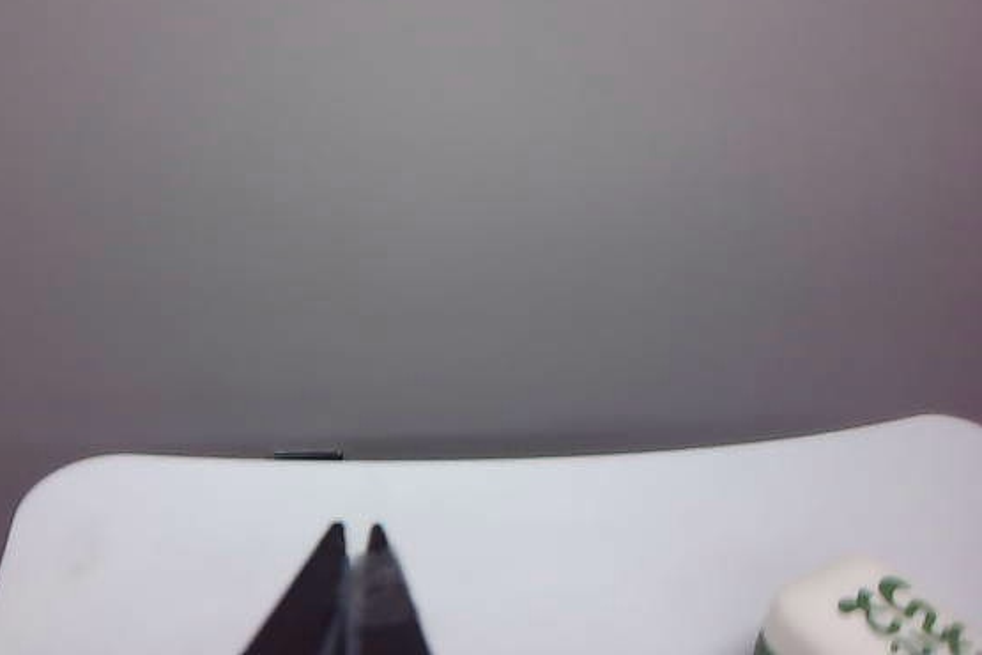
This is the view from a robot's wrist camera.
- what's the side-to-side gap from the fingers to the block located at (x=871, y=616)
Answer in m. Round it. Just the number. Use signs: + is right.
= +0.21
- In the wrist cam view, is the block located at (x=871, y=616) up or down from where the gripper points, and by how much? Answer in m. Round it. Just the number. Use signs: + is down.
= +0.25
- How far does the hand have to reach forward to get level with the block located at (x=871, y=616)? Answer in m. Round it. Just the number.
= 0.17
